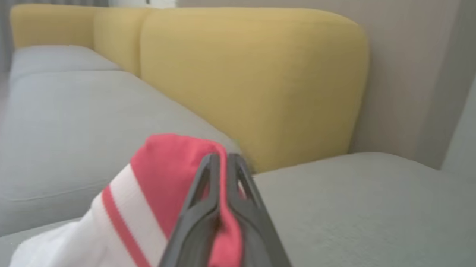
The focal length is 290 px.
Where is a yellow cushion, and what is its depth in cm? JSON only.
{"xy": [261, 67], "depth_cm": 72.4}
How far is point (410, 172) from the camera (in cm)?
60.1
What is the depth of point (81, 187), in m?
0.54
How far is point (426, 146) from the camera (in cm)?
77.9
